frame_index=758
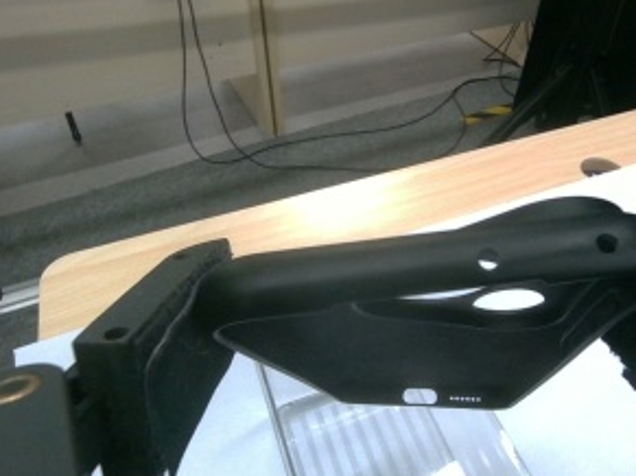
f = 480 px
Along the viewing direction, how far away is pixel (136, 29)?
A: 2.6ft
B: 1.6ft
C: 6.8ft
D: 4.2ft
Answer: D: 4.2ft
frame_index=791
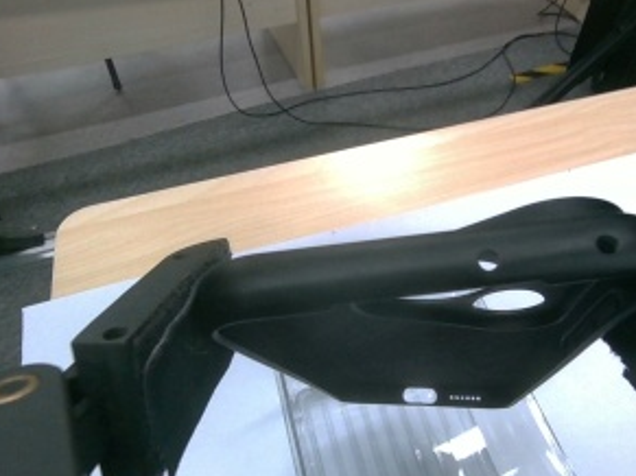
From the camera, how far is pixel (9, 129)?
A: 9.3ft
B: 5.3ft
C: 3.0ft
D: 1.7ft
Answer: B: 5.3ft
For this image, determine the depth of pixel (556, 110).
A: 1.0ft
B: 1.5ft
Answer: B: 1.5ft
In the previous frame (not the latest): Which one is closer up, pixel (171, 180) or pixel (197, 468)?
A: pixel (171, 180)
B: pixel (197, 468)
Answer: B: pixel (197, 468)
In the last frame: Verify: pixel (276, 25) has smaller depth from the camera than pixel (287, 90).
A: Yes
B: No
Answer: A: Yes
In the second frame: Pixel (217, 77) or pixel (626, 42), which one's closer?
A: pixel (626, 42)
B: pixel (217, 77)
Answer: A: pixel (626, 42)
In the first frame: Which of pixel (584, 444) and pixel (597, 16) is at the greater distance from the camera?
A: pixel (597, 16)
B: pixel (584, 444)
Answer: A: pixel (597, 16)
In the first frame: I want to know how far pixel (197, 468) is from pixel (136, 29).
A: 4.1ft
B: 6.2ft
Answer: A: 4.1ft
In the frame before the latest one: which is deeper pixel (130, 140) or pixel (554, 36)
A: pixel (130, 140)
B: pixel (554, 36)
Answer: A: pixel (130, 140)
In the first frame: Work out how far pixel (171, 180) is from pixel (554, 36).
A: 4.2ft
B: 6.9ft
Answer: A: 4.2ft
